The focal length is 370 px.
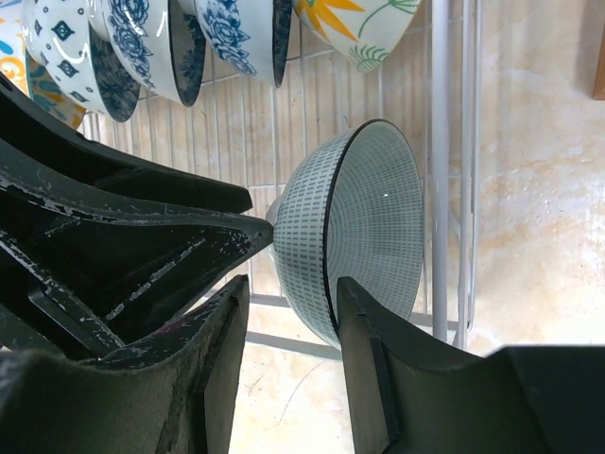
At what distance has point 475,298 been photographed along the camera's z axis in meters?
0.253

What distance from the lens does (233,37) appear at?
176mm

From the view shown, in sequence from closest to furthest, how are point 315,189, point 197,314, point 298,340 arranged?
point 197,314, point 315,189, point 298,340

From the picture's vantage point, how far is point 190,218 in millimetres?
145

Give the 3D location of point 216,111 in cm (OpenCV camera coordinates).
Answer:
(-8.1, -11.1, 34.5)

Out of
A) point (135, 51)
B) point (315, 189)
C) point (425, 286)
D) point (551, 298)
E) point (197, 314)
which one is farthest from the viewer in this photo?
point (425, 286)

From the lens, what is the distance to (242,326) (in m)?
0.125

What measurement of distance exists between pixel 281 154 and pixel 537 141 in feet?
0.611

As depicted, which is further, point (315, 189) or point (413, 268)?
point (413, 268)

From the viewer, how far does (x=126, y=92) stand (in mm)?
323

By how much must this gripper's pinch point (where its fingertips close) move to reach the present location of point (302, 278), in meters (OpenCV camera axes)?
(0.004, -0.001, 0.001)

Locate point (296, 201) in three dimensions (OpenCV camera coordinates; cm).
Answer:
(-0.3, -1.2, 15.6)

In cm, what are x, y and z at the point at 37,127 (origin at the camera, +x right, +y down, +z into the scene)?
(-9.6, -3.7, 13.3)

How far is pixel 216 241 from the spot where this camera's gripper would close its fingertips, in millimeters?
38

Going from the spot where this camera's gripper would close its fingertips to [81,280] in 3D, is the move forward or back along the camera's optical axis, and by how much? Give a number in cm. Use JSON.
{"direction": "back", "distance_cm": 2.0}

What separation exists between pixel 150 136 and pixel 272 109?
15.7 centimetres

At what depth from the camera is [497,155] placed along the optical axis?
9.29 inches

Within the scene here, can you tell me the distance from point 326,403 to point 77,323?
0.252 metres

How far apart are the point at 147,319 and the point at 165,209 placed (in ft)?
0.157

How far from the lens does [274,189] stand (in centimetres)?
32.4

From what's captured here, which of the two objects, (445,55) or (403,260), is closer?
(445,55)

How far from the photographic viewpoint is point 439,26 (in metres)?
0.115

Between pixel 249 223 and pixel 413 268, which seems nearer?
pixel 249 223

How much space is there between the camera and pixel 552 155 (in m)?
0.222

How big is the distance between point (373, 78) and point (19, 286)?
245 mm

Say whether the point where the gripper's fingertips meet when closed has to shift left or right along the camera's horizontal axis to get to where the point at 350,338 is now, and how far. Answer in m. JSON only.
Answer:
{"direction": "right", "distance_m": 0.018}

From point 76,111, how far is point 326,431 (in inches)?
15.29
